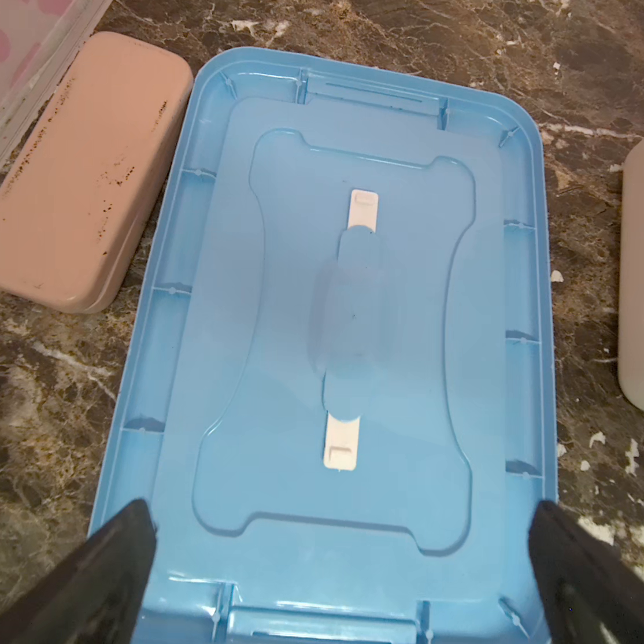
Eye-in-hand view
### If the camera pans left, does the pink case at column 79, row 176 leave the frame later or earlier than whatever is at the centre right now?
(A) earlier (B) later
B

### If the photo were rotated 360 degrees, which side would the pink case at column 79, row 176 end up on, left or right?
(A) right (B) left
B

